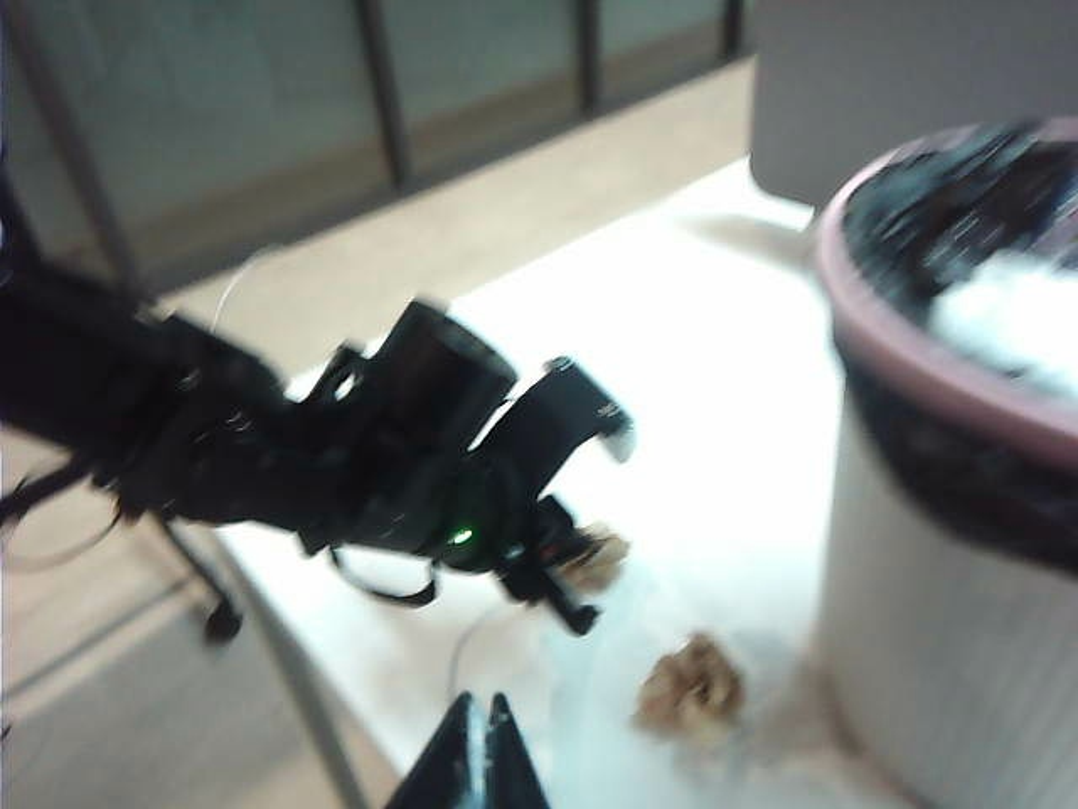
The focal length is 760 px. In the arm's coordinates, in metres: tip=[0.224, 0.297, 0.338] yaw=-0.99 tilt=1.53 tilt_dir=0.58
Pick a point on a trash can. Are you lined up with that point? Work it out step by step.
Trash can: at (949, 614)
Where the gripper would land, going straight down: below the image
Gap right in the image ≈ 0.141 m
Gap up in the image ≈ 0.146 m
Image right, in the arm's axes = (cos(yaw), sin(yaw)) = (cos(-0.99), sin(-0.99)) = (0.549, -0.836)
Image up, in the arm's axes = (-sin(yaw), cos(yaw)) = (0.836, 0.549)
Move = gap right · image right + gap up · image up = 0.141 · (0.549, -0.836) + 0.146 · (0.836, 0.549) = (0.199, -0.038) m
New position = tip + move = (0.224, 0.297) + (0.199, -0.038) = (0.423, 0.259) m
Distance to move = √(0.199² + (-0.038)²) = 0.203 m
Lined up (within 0.02 m)? 0.203 ≥ 0.02, so no
